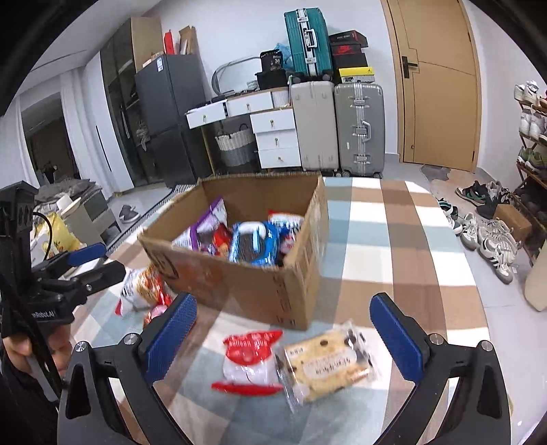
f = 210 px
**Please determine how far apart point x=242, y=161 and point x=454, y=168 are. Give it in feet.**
8.3ft

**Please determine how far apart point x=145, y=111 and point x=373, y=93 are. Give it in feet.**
8.0ft

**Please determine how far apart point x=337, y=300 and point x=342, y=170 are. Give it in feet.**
5.5ft

